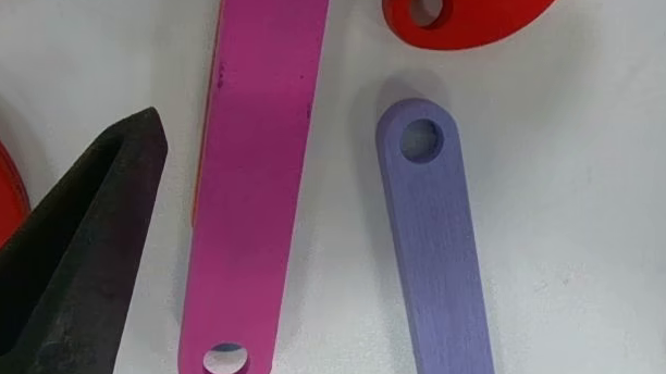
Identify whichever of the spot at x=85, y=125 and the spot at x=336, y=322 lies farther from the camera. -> spot at x=336, y=322
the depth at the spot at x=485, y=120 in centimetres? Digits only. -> 16.2
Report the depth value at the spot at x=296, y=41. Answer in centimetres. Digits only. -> 13.9
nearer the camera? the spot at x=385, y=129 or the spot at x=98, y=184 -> spot at x=98, y=184
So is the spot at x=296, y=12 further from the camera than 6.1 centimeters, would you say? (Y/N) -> Y
